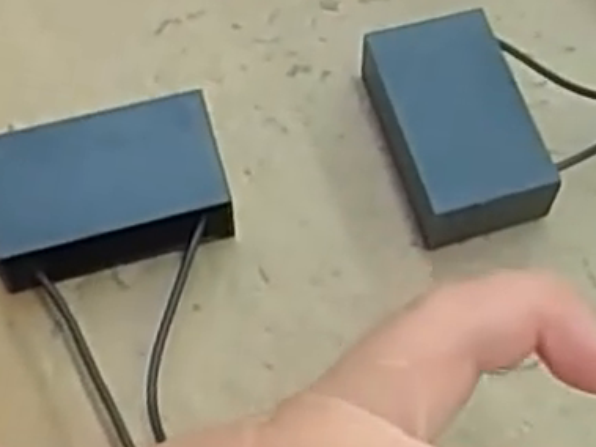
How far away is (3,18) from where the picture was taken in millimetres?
257

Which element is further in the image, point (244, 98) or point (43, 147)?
point (244, 98)

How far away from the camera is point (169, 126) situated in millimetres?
219

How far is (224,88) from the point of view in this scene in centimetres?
24.8

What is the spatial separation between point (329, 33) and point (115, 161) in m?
0.07

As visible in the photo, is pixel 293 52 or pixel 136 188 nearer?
pixel 136 188

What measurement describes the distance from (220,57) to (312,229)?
0.05 m

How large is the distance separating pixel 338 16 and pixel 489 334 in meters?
0.12

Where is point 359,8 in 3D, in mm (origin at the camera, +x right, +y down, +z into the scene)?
(15, -53, 258)

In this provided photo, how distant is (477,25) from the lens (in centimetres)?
23.5

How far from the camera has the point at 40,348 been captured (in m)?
0.22

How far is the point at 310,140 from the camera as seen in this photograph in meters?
0.24

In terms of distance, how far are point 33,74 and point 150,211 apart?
61 mm

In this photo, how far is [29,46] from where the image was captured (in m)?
0.25

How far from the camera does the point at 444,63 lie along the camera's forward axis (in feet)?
0.76

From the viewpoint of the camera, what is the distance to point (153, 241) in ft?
0.72

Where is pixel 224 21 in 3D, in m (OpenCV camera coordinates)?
(-0.018, -0.049, 0.254)

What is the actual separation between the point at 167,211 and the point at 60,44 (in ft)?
0.22

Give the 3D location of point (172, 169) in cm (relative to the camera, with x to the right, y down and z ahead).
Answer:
(-2.5, -1.1, 21.5)
